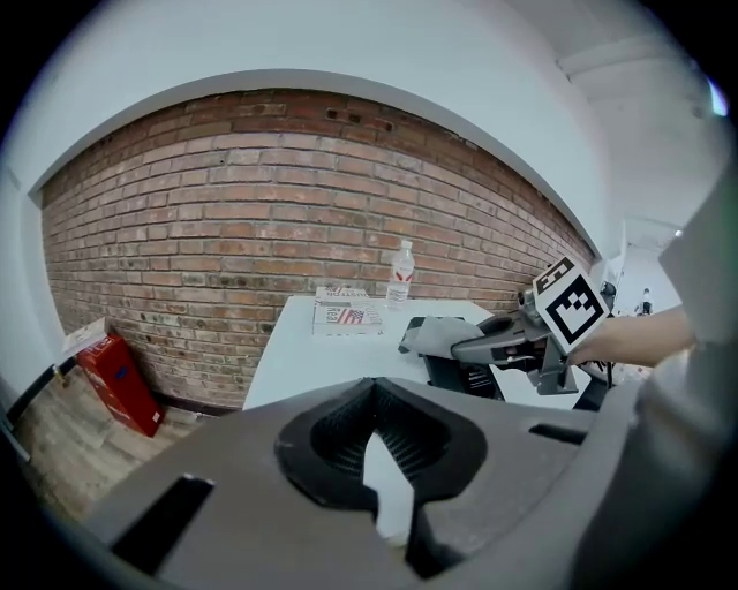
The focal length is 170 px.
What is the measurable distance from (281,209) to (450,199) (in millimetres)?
619

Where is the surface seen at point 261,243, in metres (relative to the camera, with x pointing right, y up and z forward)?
(-0.357, 0.164, 0.502)

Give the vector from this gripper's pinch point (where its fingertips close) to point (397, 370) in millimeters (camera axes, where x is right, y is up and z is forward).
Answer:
(42, -91, 201)

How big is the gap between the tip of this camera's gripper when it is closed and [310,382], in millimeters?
200

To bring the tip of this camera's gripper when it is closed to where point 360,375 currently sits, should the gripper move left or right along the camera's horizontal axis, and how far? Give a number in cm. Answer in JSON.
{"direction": "left", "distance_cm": 2.6}

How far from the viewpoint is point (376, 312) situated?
0.459 m

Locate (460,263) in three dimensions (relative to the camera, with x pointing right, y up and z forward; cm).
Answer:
(40.0, 13.7, 71.9)

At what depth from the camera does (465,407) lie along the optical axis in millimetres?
60

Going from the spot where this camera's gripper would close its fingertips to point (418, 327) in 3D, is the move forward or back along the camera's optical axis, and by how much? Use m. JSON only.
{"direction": "forward", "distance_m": 0.171}

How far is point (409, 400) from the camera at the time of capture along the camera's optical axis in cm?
7.8

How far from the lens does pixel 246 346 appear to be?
0.598 m

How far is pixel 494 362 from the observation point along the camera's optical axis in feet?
0.603

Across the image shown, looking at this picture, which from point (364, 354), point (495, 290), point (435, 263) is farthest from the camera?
point (495, 290)

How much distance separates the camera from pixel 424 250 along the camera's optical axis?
0.655 meters

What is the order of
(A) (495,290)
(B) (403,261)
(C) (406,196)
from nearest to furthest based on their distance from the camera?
(B) (403,261) < (C) (406,196) < (A) (495,290)

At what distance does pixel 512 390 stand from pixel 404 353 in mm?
243

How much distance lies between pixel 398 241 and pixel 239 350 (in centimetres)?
77.0

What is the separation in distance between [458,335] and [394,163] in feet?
1.940

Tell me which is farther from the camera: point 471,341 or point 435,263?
point 435,263

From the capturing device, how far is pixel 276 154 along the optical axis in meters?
0.420

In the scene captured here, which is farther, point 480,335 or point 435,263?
point 435,263

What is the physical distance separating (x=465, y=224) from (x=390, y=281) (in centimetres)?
43.9

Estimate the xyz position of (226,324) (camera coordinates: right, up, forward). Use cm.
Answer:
(-55.2, -11.7, 55.0)

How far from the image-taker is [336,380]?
26.8cm

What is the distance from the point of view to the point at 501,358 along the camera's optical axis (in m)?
0.177

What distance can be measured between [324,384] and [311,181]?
56.1 centimetres

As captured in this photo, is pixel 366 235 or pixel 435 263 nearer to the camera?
pixel 366 235
